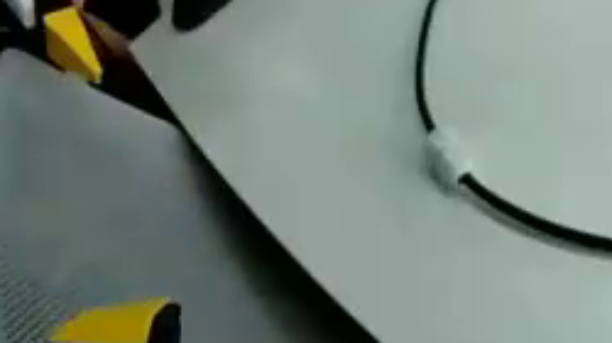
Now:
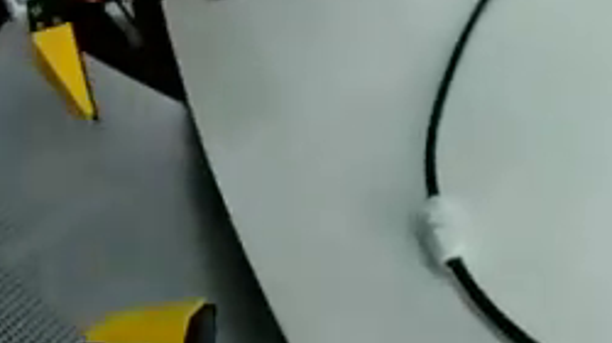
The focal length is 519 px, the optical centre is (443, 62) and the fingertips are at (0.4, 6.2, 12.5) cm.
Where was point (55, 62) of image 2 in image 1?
[67, 38]
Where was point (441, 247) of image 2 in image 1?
[452, 167]
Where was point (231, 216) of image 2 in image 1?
[240, 197]
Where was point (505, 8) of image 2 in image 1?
out of view
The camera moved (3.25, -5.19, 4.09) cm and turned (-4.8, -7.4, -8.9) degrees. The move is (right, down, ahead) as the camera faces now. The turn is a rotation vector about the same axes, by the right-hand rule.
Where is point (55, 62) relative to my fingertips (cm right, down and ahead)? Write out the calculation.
In image 1: (67, 38)
Lens distortion: too large to triangulate
Depth by eye ≈ 18.4 cm
Right of the camera ≈ -17.3 cm
Down from the camera ≈ 0.0 cm
From the fingertips = (right, down, depth) - fingertips = (-17.3, 0.0, 18.4) - (0.4, 6.2, 12.5) = (-17.7, -6.2, 5.9) cm
Between the fingers? no
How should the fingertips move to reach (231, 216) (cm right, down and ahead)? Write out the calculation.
In image 1: (240, 197)
Lens distortion: too large to triangulate
Depth by eye ≈ 29.0 cm
Right of the camera ≈ -13.0 cm
Down from the camera ≈ 9.5 cm
From the fingertips = (right, down, depth) - fingertips = (-13.0, 9.5, 29.0) - (0.4, 6.2, 12.5) = (-13.4, 3.3, 16.5) cm
Between the fingers? no
